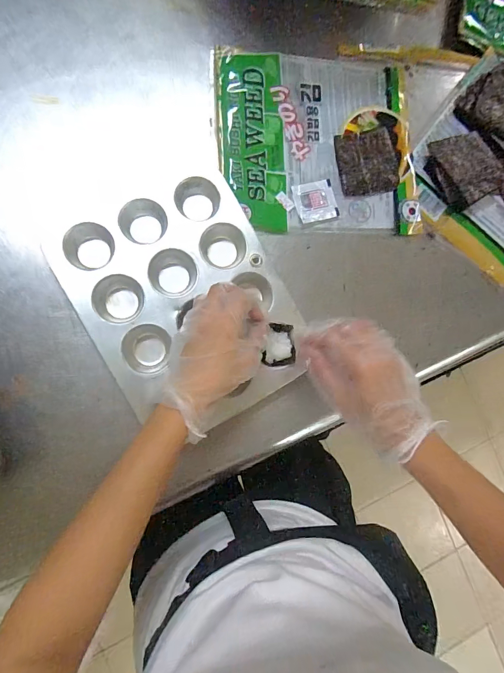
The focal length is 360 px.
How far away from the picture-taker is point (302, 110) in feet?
1.31

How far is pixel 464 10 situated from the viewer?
43.0 cm

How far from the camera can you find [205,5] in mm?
386

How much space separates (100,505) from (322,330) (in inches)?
8.53

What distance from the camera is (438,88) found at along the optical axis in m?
0.43

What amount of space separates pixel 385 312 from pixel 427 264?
0.08m

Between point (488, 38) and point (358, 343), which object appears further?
point (488, 38)

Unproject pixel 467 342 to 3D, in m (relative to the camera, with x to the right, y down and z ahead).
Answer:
(0.259, 0.007, 0.431)

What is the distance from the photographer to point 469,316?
43.3 centimetres

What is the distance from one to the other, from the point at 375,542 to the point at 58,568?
347 millimetres

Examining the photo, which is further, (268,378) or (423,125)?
(423,125)

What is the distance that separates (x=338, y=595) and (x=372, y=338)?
0.20m

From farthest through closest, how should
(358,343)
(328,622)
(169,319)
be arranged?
(169,319) → (358,343) → (328,622)

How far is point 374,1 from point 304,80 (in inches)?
5.16

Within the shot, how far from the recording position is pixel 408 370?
1.047 ft

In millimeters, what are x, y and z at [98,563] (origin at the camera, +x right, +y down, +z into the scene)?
(-101, 149, 235)

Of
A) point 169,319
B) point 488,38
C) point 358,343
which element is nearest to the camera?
point 358,343

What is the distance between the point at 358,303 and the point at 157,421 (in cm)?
25.8

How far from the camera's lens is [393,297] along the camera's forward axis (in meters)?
0.42

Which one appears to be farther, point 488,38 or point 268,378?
point 488,38

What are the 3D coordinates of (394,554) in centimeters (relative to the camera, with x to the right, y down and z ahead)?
(16.4, 24.9, 41.1)

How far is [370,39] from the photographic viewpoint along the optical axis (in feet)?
1.36

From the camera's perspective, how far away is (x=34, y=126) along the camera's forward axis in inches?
14.01
